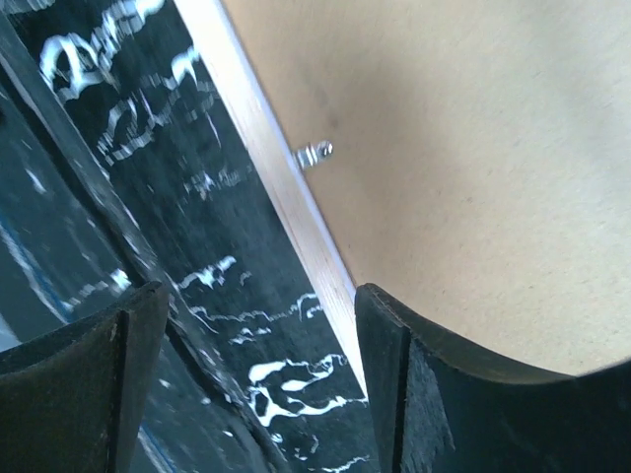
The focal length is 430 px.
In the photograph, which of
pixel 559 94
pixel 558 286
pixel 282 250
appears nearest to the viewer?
pixel 559 94

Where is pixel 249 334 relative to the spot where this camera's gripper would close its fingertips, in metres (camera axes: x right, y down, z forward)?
(-0.017, 0.036, 0.091)

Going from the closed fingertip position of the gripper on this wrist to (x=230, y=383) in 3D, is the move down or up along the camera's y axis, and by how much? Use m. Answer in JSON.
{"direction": "down", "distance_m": 0.070}

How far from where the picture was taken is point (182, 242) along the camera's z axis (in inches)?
9.11

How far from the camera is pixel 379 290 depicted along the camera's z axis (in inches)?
5.37

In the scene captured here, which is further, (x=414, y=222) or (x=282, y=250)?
(x=282, y=250)

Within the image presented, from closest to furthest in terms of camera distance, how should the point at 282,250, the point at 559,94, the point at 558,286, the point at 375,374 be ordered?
the point at 375,374, the point at 559,94, the point at 558,286, the point at 282,250

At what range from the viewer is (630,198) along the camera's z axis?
0.170m

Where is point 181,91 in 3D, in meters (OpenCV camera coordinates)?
(-0.065, -0.071, 0.204)

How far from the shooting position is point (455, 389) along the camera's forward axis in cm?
6.9

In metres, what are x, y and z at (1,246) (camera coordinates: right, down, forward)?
(-0.209, 0.007, 0.266)

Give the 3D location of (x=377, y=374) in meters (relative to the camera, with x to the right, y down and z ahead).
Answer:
(0.017, 0.039, 0.120)

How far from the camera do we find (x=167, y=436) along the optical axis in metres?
0.283

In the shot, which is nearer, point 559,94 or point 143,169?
point 559,94

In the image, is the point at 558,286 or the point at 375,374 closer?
the point at 375,374

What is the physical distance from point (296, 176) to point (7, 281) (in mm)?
226

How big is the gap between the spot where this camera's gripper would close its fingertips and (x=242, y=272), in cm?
8.2

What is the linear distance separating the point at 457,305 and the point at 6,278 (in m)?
0.285

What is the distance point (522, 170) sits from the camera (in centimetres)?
17.4

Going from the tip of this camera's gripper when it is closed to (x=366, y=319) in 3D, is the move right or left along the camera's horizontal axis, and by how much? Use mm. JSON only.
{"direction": "right", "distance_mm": 36}

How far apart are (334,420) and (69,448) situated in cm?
18.8

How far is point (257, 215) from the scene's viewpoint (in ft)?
0.705

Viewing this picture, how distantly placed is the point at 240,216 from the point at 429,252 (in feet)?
0.307

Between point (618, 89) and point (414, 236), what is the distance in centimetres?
8.9

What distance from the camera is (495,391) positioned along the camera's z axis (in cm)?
5.7

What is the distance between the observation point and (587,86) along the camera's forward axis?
162 millimetres

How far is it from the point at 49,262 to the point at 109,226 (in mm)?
59
